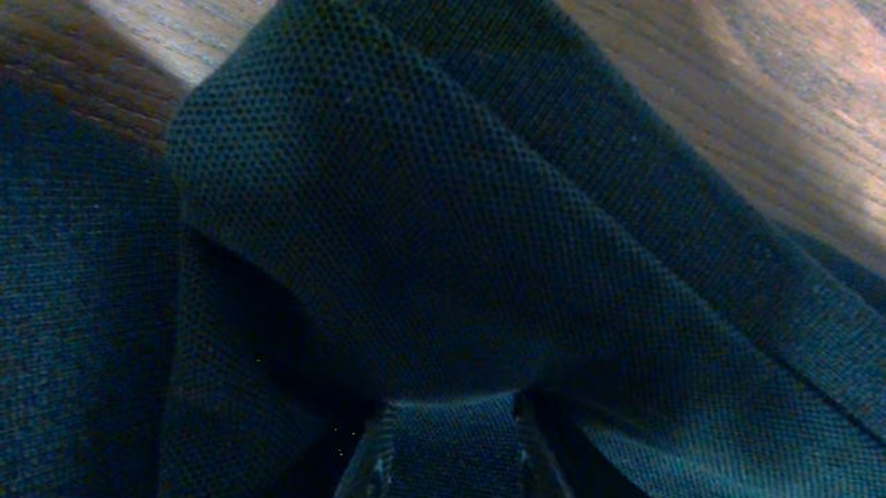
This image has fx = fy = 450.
Could you estimate how far the black fabric at (500, 311) is from the camera? Give it in centimetres.
=> about 8.7 cm
the move, not forward, that aims the claw at the black fabric at (500, 311)? Give it in centimetres.
=> 1.1 cm to the right, 2.3 cm up
